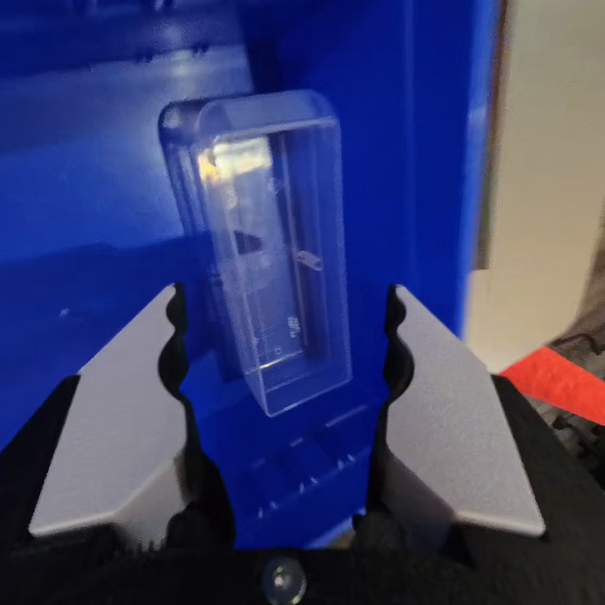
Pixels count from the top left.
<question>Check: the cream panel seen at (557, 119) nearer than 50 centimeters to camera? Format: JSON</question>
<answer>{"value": true}</answer>
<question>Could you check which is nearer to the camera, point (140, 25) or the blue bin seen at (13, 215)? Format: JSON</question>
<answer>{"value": "point (140, 25)"}</answer>
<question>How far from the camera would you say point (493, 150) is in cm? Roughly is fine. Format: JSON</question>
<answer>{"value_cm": 27}</answer>
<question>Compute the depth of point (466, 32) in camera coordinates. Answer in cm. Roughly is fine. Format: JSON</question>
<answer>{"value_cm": 11}</answer>
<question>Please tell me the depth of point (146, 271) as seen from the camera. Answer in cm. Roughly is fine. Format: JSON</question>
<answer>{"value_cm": 18}</answer>
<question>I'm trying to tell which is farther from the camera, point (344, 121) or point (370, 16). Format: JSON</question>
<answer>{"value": "point (344, 121)"}</answer>
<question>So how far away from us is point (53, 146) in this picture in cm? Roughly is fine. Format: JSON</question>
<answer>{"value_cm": 15}</answer>
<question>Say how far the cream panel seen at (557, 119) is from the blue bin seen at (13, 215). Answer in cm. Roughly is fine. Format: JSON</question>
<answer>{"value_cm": 35}</answer>
